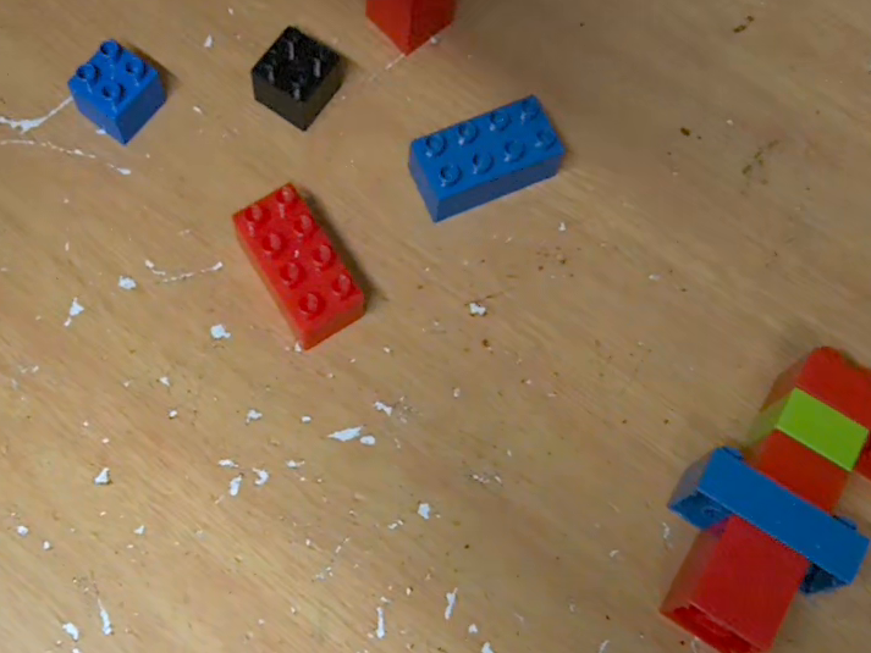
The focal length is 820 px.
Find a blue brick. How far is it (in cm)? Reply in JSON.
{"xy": [497, 153], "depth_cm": 37.1}
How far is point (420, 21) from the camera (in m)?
0.399
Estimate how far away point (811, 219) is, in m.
0.380
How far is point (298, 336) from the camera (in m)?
0.361
